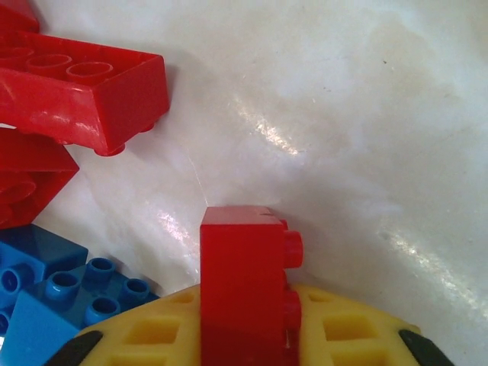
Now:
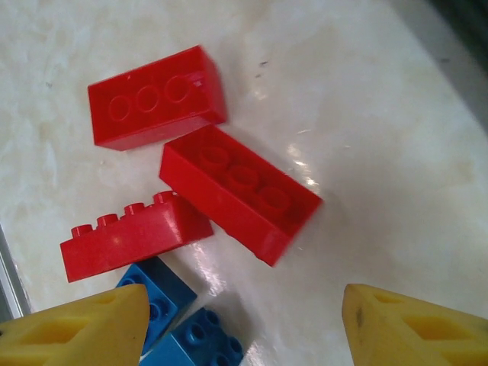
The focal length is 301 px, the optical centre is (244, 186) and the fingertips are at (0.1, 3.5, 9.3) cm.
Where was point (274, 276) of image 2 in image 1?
[157, 185]
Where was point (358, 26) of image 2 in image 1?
out of view
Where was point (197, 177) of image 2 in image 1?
out of view
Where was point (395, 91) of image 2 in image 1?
out of view
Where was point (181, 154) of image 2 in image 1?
out of view
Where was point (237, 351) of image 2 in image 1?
[140, 291]
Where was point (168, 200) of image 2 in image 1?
out of view
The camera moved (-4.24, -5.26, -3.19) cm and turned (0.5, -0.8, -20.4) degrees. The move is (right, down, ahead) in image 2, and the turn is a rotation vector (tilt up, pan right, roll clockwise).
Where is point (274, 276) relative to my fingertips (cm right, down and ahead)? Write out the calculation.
In image 1: (157, 185)
Lens distortion: small
Without the rotation = (157, 185) rotated by (-0.5, 0.8, 20.4) degrees = (167, 158)
Disparity in y = 158 - 276 = -118 px
Pixels from centre = 158 - 186 = -28 px
Depth = (focal length * move down - pixels from centre * move ahead) / disparity = (301 * (-5.26) - (-28) * (-3.19)) / (-118) = (-1583.26 - 89.32) / (-118) = -1672.58 / (-118) = 14.2 cm
Right of the camera = (x - centre x) * depth / focal length = (274 - 244) * 14.2 / 301 = 1.4 cm
Down from the camera = (y - centre y) * depth / focal length = (276 - 186) * 14.2 / 301 = 4.2 cm
From the fingertips = (right, down, depth) - fingertips = (1.4, 4.2, 14.2) - (0.1, 3.5, 9.3) = (1.3, 0.7, 4.9) cm
Between the fingers? no
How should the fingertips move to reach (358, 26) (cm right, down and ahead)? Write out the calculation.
In image 1: out of view, so can't triangulate
Estimated depth ~ 13.7 cm
Right of the camera ~ 5.3 cm
Down from the camera ~ -7.4 cm
From the fingertips = (right, down, depth) - fingertips = (5.3, -7.4, 13.7) - (0.1, 3.5, 9.3) = (5.2, -10.9, 4.4) cm
Between the fingers? no
